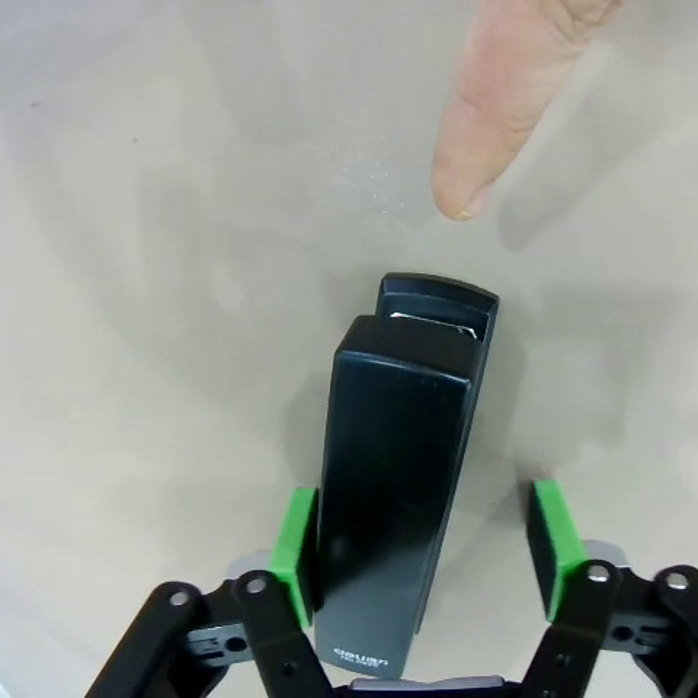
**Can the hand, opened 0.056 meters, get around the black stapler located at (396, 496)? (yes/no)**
yes

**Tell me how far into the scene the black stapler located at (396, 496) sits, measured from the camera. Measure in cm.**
10.3 centimeters

